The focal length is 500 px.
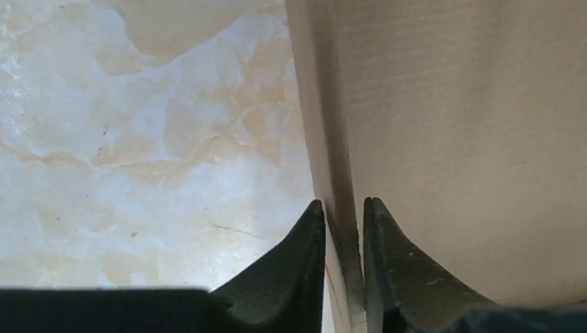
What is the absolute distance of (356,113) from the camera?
0.17m

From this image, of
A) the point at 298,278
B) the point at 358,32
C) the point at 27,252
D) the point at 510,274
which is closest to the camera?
the point at 298,278

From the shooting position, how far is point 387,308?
72 mm

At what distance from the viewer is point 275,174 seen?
7.25 inches

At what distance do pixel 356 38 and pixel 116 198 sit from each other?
0.327 ft

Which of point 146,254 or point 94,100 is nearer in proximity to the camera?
point 94,100

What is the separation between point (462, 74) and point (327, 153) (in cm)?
5.6

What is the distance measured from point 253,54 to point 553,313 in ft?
0.47

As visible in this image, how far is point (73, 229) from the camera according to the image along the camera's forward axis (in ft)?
0.61

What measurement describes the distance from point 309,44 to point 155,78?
0.165 feet

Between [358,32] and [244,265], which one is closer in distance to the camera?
[358,32]

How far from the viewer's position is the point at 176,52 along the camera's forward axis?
0.525ft

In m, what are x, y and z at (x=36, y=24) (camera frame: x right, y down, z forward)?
(-0.075, -0.042, 0.152)

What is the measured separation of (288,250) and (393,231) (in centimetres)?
2.6

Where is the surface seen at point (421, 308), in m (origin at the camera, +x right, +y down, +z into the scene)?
(0.019, 0.020, 0.071)

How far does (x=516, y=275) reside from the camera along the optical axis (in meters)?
0.22

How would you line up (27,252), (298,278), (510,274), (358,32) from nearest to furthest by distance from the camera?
(298,278)
(358,32)
(27,252)
(510,274)

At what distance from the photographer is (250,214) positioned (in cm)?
19.1

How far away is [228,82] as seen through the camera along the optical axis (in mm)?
166

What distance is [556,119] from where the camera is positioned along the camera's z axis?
0.18 m

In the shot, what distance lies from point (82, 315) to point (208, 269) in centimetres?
16.8

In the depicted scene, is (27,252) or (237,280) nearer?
(237,280)

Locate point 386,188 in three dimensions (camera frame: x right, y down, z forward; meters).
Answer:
(0.036, 0.008, 0.187)
